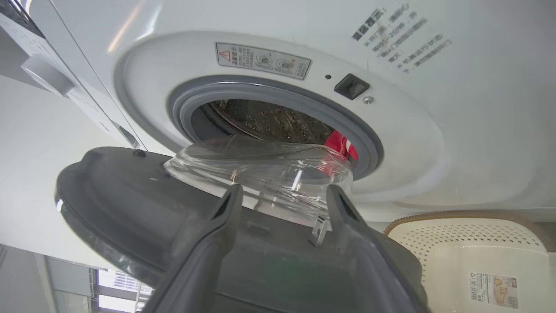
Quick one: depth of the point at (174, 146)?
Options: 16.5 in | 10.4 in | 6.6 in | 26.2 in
16.5 in
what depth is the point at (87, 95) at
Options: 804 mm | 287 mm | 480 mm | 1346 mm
287 mm
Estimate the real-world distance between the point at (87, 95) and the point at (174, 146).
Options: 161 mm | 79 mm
161 mm
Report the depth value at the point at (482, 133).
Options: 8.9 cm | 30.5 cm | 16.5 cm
16.5 cm
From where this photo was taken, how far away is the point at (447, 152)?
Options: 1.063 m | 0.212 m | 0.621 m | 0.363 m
0.212 m
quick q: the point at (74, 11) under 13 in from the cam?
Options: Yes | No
Yes
